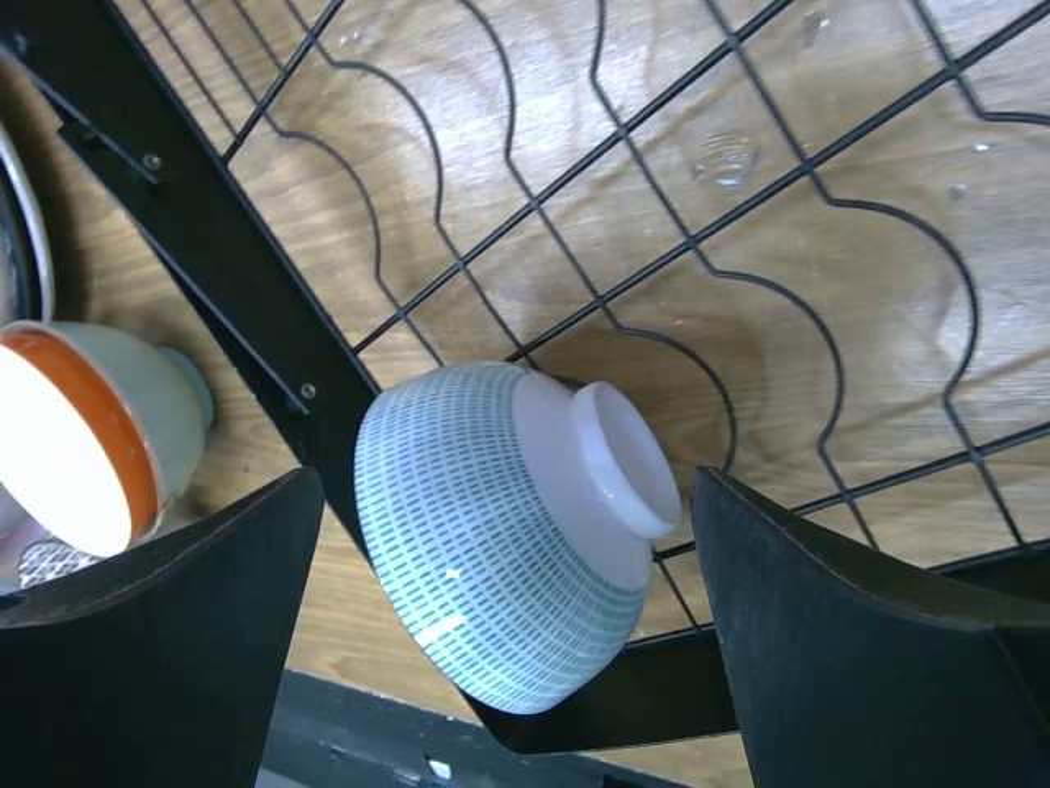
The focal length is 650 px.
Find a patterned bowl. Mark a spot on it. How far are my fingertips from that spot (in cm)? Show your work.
Where the fingertips would meet: at (503, 483), depth ≈ 14.9 cm
Patterned bowl: at (515, 493), depth ≈ 16.1 cm
Forward = object depth − fingertip depth = 16.1 − 14.9 = 1.2 cm
Right of the fingertips ≈ 0.3 cm
Down from the fingertips ≈ 0.4 cm
Distance = √(forward² + right² + down²) = √(1.2² + 0.3² + 0.4²) = 1.3 cm
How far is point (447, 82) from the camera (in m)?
0.223
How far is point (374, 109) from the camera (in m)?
0.240
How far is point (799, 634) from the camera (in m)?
0.089
